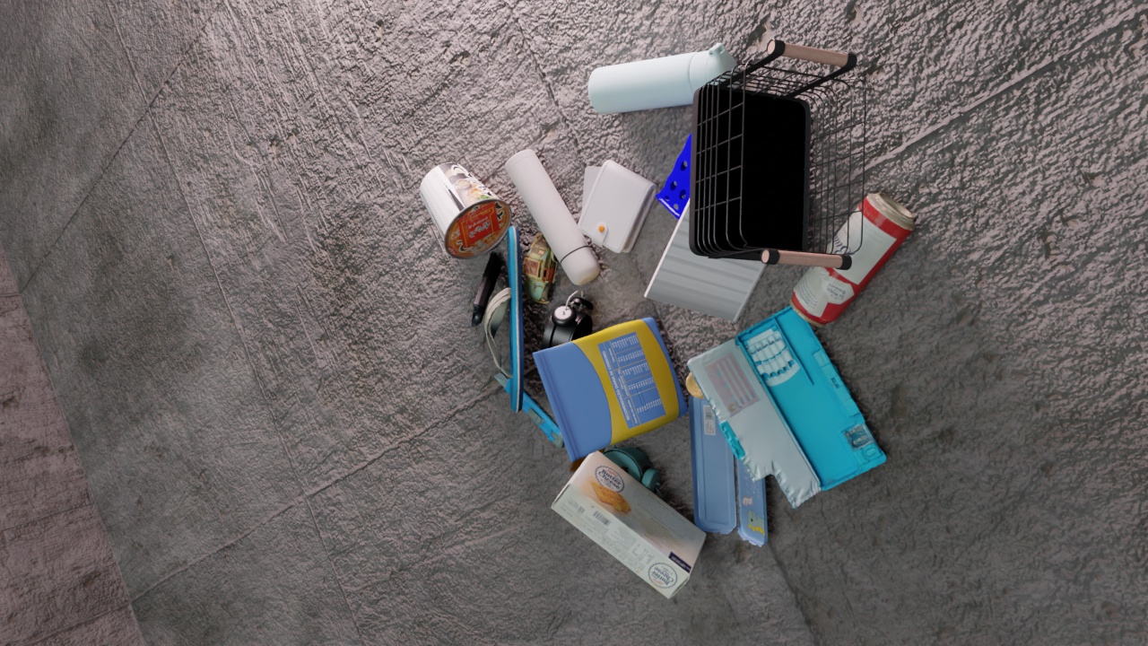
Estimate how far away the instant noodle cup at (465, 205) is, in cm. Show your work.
Edge pixels: (447, 162), (486, 252)
Actual size across the view ≈ 15.8 cm
Apparent size = √((486 − 447)² + (252 − 162)²) = 98 px
Focal length ≈ 820 px
Distance = focal length × actual size / apparent size = 820 × 15.8 / 98 = 132.2 cm
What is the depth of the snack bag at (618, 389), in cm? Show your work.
Edge pixels: (551, 408), (672, 364)
Actual size across the view ≈ 18.0 cm
Apparent size = √((672 − 551)² + (408 − 364)²) = 129 px
Distance = focal length × actual size / apparent size = 820 × 18.0 / 129 = 114.4 cm
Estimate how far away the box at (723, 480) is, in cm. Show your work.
Edge pixels: (707, 400), (713, 532)
Actual size across the view ≈ 18.7 cm
Apparent size = √((713 − 707)² + (532 − 400)²) = 132 px
Distance = focal length × actual size / apparent size = 820 × 18.7 / 132 = 116.2 cm
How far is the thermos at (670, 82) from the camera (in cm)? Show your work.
Edge pixels: (588, 97), (734, 67)
Actual size across the view ≈ 20.1 cm
Apparent size = √((734 − 588)² + (97 − 67)²) = 149 px
Distance = focal length × actual size / apparent size = 820 × 20.1 / 149 = 110.6 cm
